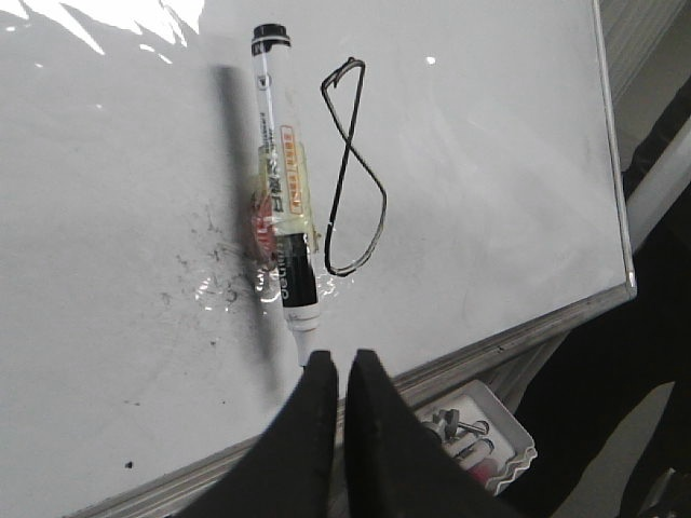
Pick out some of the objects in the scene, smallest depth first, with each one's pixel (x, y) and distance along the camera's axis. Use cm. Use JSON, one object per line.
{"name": "white marker pen", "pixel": [290, 219], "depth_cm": 20.4}
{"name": "white marker pen", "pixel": [464, 439], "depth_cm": 51.7}
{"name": "white marker pen", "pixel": [481, 449], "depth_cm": 51.8}
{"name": "white plastic basket", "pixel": [513, 451], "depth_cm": 55.6}

